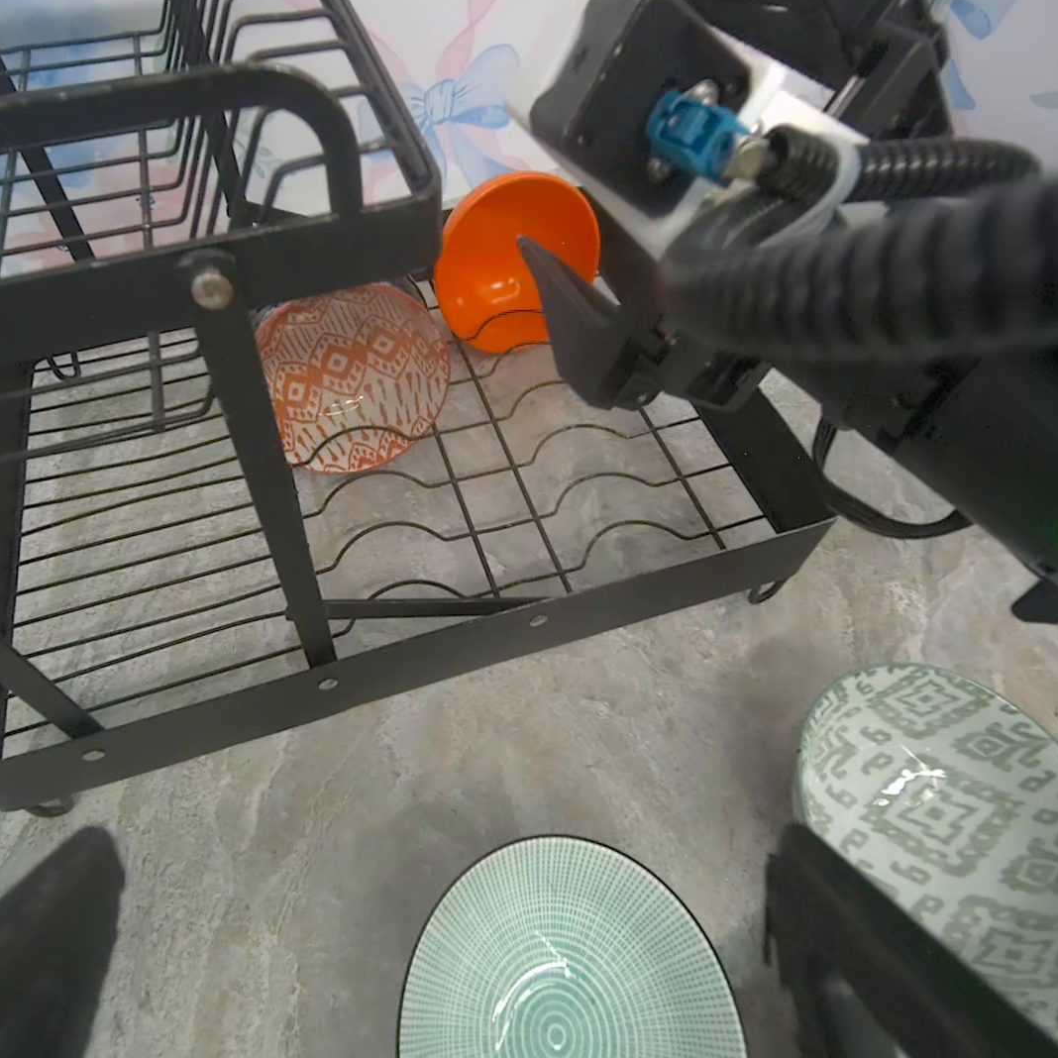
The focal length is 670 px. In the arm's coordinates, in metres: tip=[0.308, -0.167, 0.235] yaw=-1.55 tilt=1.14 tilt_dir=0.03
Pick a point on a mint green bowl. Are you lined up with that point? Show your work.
Mint green bowl: pixel (570, 961)
Spot straight below the gripper: (445, 981)
Error right in the picture ≈ 0.050 m
Error up in the picture ≈ 0.008 m
Picture right, in the arm's axes = (cos(yaw), sin(yaw)) = (cos(-1.55), sin(-1.55)) = (0.021, -1.000)
Picture up, in the arm's axes = (-sin(yaw), cos(yaw)) = (1.000, 0.021)
Move = error right · picture right + error up · picture up = 0.050 · (0.021, -1.000) + 0.008 · (1.000, 0.021) = (0.009, -0.050) m
New position = tip + move = (0.308, -0.167) + (0.009, -0.050) = (0.317, -0.217) m
Distance to move = √(0.009² + (-0.050)²) = 0.051 m
Lined up (within 0.02 m)? 0.051 ≥ 0.02, so no
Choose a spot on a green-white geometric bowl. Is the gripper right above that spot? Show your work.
Green-white geometric bowl: pixel (971, 827)
Spot straight below the gripper: (445, 981)
Error right in the picture ≈ 0.229 m
Error up in the picture ≈ 0.050 m
Picture right, in the arm's axes = (cos(yaw), sin(yaw)) = (cos(-1.55), sin(-1.55)) = (0.021, -1.000)
Picture up, in the arm's axes = (-sin(yaw), cos(yaw)) = (1.000, 0.021)
Move = error right · picture right + error up · picture up = 0.229 · (0.021, -1.000) + 0.050 · (1.000, 0.021) = (0.055, -0.228) m
New position = tip + move = (0.308, -0.167) + (0.055, -0.228) = (0.363, -0.395) m
Distance to move = √(0.055² + (-0.228)²) = 0.235 m
Lined up (within 0.02 m)? 0.235 ≥ 0.02, so no
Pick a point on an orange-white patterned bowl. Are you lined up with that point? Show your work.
Orange-white patterned bowl: pixel (352, 376)
Spot straight below the gripper: (445, 981)
Error right in the picture ≈ -0.056 m
Error up in the picture ≈ 0.288 m
Picture right, in the arm's axes = (cos(yaw), sin(yaw)) = (cos(-1.55), sin(-1.55)) = (0.021, -1.000)
Picture up, in the arm's axes = (-sin(yaw), cos(yaw)) = (1.000, 0.021)
Move = error right · picture right + error up · picture up = -0.056 · (0.021, -1.000) + 0.288 · (1.000, 0.021) = (0.287, 0.062) m
New position = tip + move = (0.308, -0.167) + (0.287, 0.062) = (0.595, -0.105) m
Distance to move = √(0.287² + 0.062²) = 0.294 m
Lined up (within 0.02 m)? 0.294 ≥ 0.02, so no
